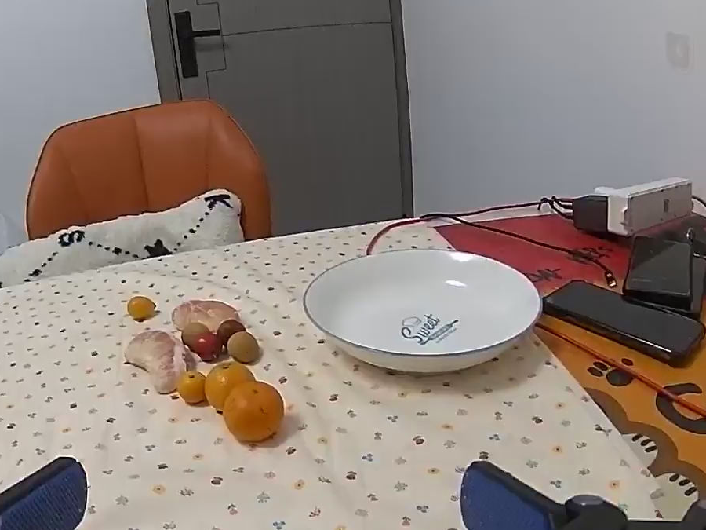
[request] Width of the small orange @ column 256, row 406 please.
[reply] about 4.1 cm
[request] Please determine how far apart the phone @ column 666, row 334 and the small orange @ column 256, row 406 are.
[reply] about 36.6 cm
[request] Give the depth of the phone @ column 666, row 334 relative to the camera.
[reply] about 43.4 cm
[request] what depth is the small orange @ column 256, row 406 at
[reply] about 39.3 cm
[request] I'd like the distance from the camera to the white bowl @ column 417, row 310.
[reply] about 53.9 cm
